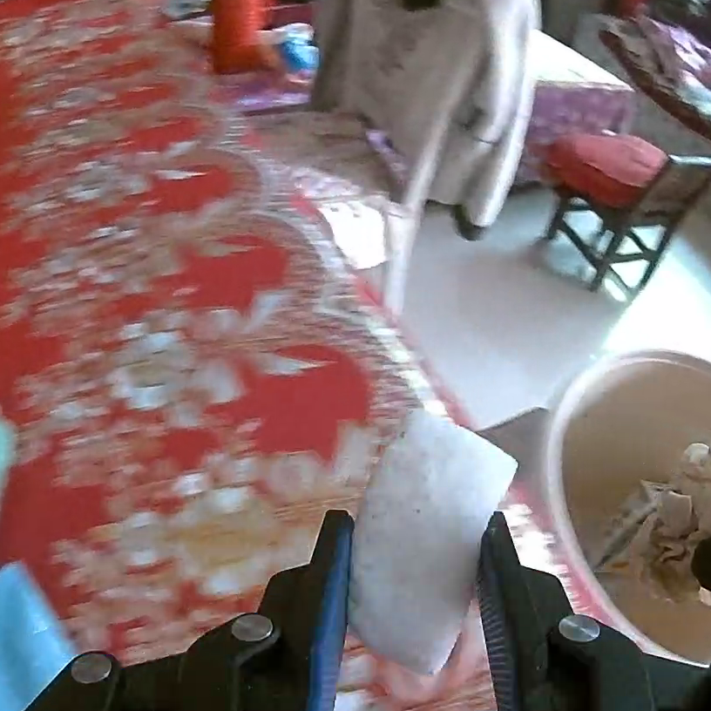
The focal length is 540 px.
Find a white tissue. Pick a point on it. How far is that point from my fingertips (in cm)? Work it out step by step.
Where the fingertips would meet: pixel (411, 541), depth ≈ 13.1 cm
White tissue: pixel (436, 486), depth ≈ 10.9 cm
Forward = object depth − fingertip depth = 10.9 − 13.1 = -2.2 cm
Right of the fingertips ≈ 0.5 cm
Down from the fingertips ≈ -1.7 cm
Straight-line distance = √(forward² + right² + down²) = √((-2.2)² + 0.5² + (-1.7)²) = 2.8 cm
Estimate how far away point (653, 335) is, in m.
1.46
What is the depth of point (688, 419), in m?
0.43
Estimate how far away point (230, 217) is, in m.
0.33
